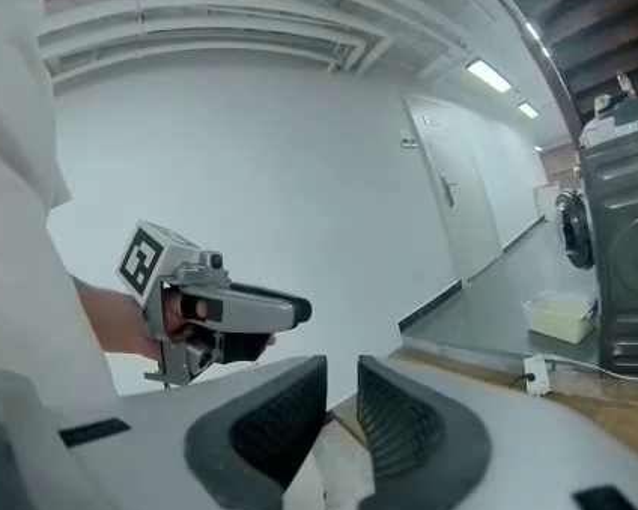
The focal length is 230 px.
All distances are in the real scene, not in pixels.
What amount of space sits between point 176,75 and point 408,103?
6.998ft

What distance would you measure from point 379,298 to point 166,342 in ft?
5.011

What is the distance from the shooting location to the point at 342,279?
148.4 cm

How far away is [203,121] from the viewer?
123.5 centimetres

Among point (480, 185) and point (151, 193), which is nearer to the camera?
point (151, 193)

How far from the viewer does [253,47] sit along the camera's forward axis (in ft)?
4.126

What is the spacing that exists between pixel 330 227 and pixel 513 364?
1.325 m

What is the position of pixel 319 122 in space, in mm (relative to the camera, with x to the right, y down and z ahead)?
(-8, -992, 1552)

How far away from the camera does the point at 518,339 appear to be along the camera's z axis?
93.9 centimetres

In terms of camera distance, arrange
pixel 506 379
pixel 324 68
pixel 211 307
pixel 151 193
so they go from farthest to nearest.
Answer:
pixel 324 68 → pixel 151 193 → pixel 506 379 → pixel 211 307

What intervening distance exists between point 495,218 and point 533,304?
2.014 m

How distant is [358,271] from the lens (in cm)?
154.3

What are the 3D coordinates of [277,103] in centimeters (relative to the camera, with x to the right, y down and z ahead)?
(-31.4, -108.4, 143.7)

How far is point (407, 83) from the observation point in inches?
80.96

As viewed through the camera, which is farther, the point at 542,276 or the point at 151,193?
the point at 542,276

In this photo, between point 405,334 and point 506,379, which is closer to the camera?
point 506,379

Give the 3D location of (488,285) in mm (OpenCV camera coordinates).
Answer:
(1600, 299, 1812)

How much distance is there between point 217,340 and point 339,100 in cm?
199.9

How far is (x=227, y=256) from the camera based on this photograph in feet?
4.034

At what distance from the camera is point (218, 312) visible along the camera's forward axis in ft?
0.599

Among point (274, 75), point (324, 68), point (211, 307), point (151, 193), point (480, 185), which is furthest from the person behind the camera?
point (480, 185)

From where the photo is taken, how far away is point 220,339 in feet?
0.717

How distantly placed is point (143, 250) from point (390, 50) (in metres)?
2.872
